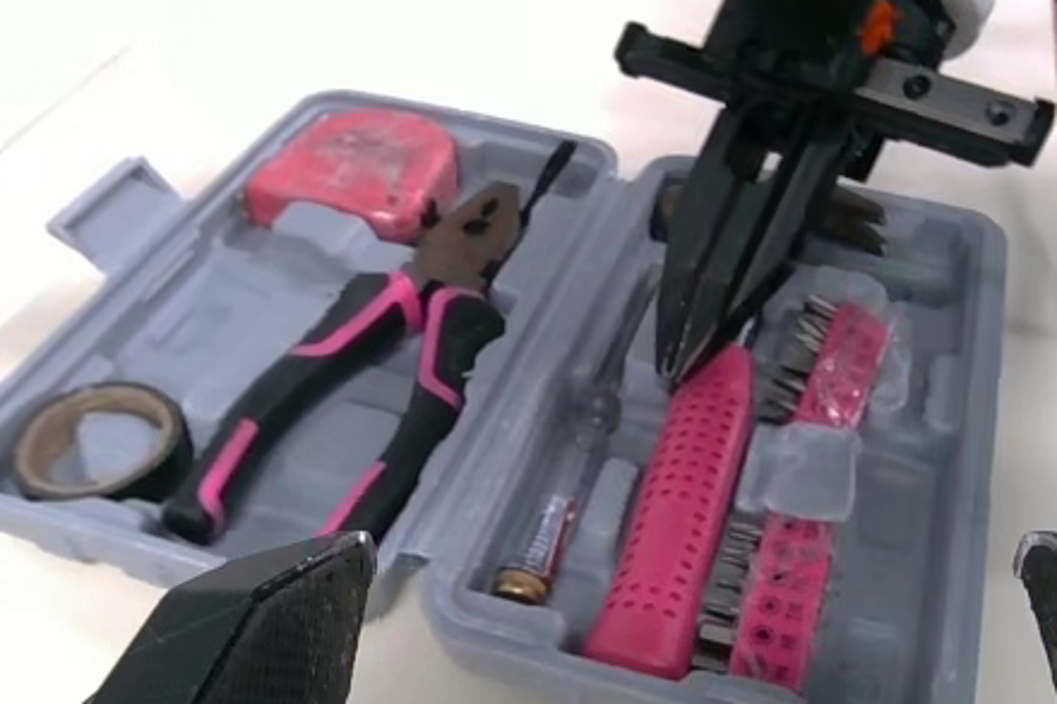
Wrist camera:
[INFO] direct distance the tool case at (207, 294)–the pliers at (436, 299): 7.1 centimeters
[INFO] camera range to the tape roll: 24.4 centimeters
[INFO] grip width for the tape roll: 4.3 centimeters
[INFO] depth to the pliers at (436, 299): 27.4 centimeters
